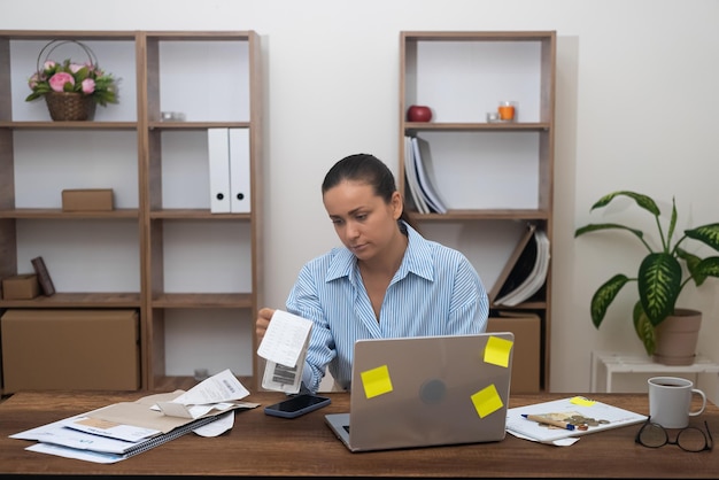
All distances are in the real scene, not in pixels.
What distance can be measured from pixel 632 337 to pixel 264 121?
6.59 feet

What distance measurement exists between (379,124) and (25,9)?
1.70m

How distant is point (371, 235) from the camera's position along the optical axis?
2322mm

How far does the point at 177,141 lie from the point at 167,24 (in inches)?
21.1

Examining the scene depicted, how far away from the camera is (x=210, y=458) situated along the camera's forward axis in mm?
1808

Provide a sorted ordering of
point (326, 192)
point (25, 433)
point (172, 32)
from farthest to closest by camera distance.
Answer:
1. point (172, 32)
2. point (326, 192)
3. point (25, 433)

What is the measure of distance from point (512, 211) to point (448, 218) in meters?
0.32

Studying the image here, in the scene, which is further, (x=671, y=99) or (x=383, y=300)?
(x=671, y=99)

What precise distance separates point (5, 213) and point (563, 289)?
8.42 feet

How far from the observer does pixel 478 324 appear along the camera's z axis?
2.41 m

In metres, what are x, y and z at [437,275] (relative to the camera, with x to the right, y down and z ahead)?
(0.21, 0.10, 2.44)

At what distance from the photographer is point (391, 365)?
1.82 metres

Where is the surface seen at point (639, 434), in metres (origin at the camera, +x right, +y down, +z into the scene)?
(0.61, 0.42, 1.92)

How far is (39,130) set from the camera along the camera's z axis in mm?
4129

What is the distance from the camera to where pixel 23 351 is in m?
3.88

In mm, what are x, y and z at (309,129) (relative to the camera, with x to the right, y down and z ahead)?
(-232, -514, 4098)

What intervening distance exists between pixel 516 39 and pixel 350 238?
1.98 m

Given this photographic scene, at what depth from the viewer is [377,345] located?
5.94 ft

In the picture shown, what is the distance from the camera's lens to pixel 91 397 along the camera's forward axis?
2.27 m

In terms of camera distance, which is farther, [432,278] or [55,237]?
[55,237]

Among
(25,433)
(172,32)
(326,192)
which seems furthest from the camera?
(172,32)

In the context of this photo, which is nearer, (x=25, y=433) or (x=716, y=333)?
(x=25, y=433)

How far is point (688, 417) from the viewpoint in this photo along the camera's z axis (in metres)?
2.02
